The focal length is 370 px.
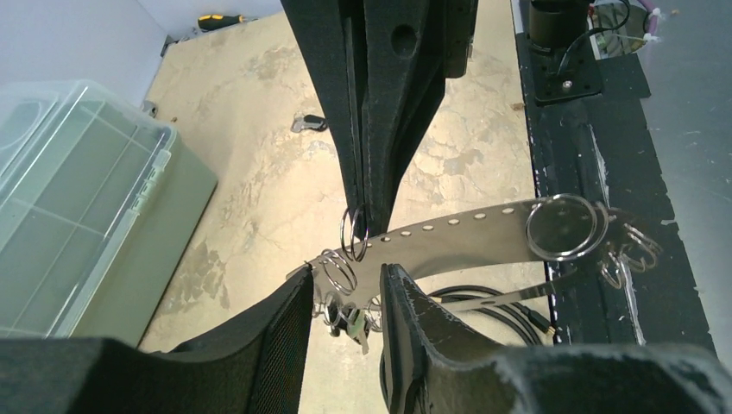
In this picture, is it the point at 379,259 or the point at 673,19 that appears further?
the point at 673,19

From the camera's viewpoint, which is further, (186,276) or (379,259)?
(186,276)

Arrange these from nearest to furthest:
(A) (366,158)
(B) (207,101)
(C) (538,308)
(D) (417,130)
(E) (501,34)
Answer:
(A) (366,158)
(D) (417,130)
(C) (538,308)
(E) (501,34)
(B) (207,101)

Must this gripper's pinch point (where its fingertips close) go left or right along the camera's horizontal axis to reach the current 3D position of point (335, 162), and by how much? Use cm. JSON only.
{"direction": "left", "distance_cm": 4.1}

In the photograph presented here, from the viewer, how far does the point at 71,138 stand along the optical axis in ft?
1.245

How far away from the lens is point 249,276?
1.540ft

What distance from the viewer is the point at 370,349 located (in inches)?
14.89

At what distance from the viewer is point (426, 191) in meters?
0.438

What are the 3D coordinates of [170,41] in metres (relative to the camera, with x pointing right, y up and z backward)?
(-0.478, 0.401, -0.873)

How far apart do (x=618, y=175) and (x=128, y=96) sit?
0.868m

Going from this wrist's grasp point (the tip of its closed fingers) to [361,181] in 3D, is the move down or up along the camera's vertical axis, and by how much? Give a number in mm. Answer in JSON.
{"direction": "up", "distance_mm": 35}

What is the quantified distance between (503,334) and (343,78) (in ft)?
1.000

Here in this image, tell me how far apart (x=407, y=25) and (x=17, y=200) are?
1.389 feet

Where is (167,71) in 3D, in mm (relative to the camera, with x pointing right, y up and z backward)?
(-430, 293, -775)

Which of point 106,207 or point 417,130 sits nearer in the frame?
point 417,130

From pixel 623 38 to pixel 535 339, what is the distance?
0.365 metres

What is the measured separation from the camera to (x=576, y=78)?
428mm

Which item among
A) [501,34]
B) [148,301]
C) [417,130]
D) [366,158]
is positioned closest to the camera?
[366,158]

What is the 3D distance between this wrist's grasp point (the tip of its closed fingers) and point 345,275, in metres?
0.012

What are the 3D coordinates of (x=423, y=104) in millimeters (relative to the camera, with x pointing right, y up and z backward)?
(22, 46, -161)

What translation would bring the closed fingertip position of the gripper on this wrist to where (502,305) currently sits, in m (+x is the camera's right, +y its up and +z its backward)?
(0.132, -0.066, -0.200)

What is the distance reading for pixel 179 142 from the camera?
476 millimetres

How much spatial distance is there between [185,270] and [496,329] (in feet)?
1.342

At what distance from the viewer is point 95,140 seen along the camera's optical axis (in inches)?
15.64

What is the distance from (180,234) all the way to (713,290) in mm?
579

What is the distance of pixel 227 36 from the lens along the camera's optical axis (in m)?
0.754

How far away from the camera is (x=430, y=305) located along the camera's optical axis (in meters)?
0.106
